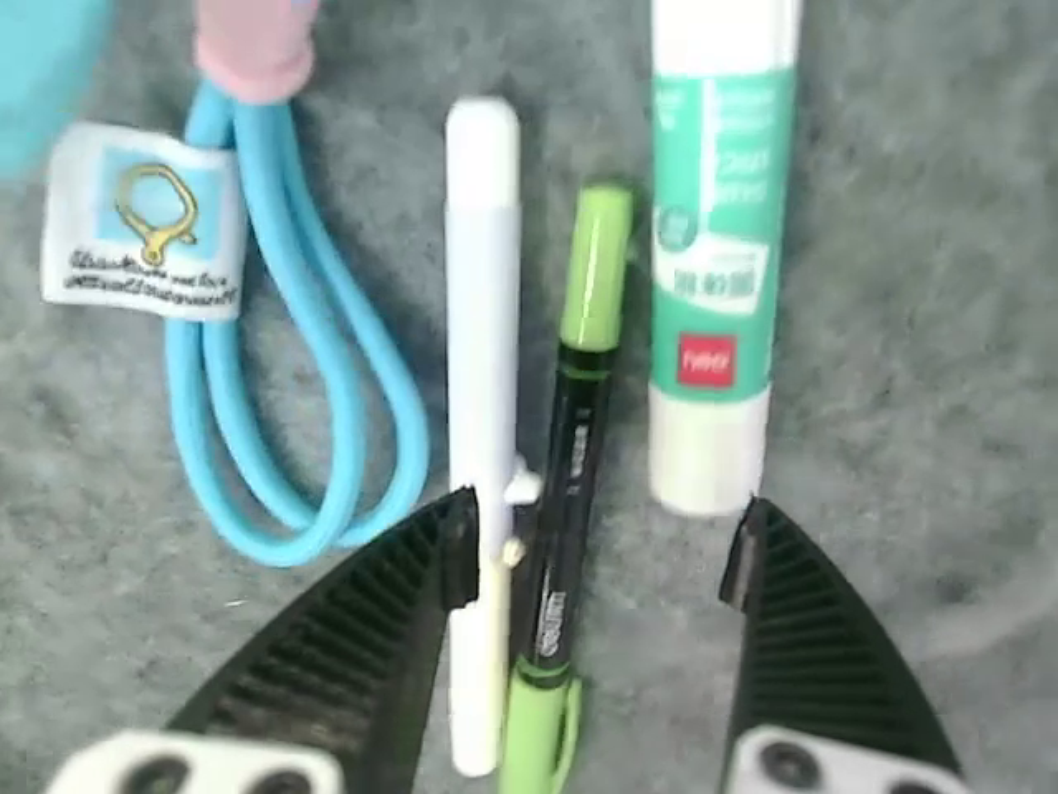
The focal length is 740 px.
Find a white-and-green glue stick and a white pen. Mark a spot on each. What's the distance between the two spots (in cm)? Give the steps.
White-and-green glue stick: pixel (714, 248), depth ≈ 11.0 cm
White pen: pixel (483, 414), depth ≈ 13.0 cm
Difference across the image ≈ 4.4 cm
Depth difference = 13.0 - 11.0 = 2.0 cm
Straight-line distance = √(difference across the image² + depth difference²) = √(4.4² + 2.0²) = 4.8 cm
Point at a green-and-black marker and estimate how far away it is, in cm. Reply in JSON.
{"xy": [564, 497], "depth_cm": 13.6}
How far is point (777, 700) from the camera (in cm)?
8.5
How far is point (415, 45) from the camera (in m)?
0.11
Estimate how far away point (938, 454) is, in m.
0.14
